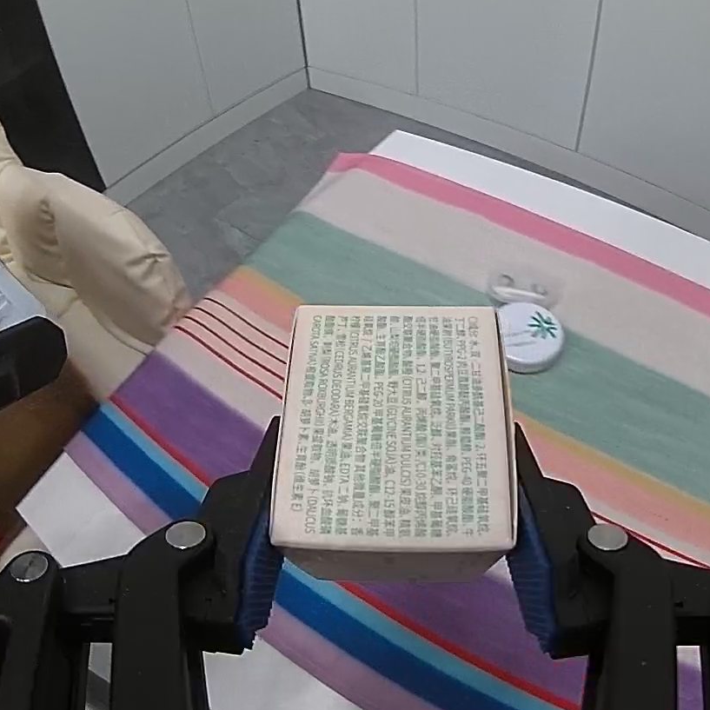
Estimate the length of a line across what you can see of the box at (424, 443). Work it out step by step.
Real size: about 4.2 cm
Opposite edges: (278, 443), (514, 443)
Size in pixels = 514 - 278 = 236 px
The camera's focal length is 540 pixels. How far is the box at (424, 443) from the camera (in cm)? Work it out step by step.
Distance = focal length * real size / size in pixels = 540 * 4.2 / 236 = 9.6 cm
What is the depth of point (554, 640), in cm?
6.1
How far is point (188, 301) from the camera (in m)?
0.445
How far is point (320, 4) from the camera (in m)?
1.372
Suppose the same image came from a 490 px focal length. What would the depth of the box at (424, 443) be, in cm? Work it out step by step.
Distance = focal length * real size / size in pixels = 490 * 4.2 / 236 = 8.7 cm
